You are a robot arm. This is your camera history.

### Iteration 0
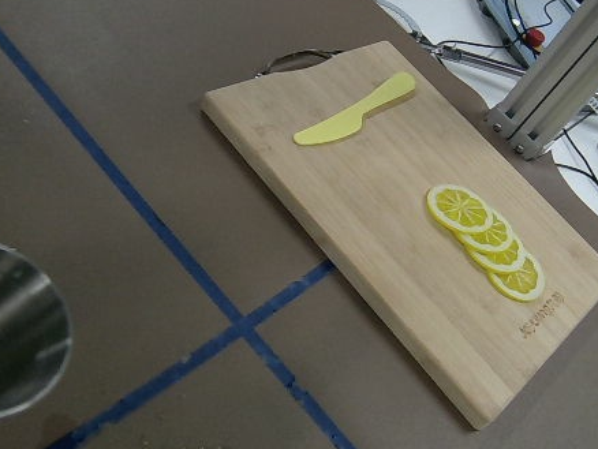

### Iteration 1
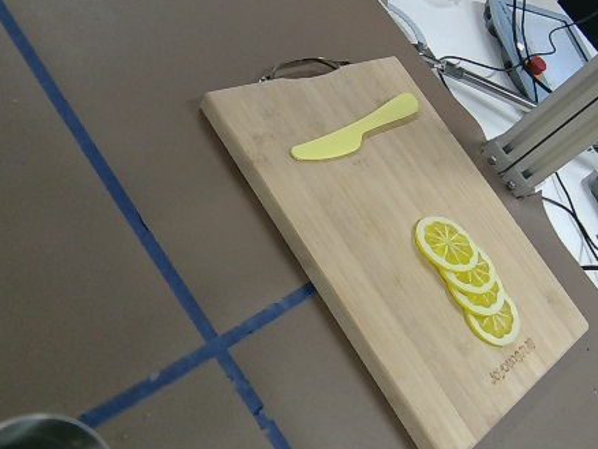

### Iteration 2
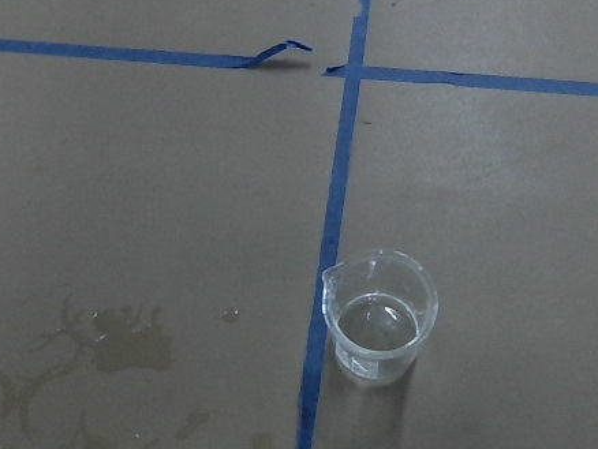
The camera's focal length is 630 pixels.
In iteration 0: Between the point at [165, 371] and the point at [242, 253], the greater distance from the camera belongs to the point at [242, 253].
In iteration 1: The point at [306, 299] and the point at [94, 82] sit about 220 millimetres from each other.
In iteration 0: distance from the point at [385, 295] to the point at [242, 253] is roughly 108 millimetres
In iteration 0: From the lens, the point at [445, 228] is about 517 millimetres away.
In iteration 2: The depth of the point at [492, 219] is 347 millimetres.
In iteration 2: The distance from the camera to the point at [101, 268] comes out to 353 millimetres.
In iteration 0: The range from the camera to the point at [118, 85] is 509 millimetres.
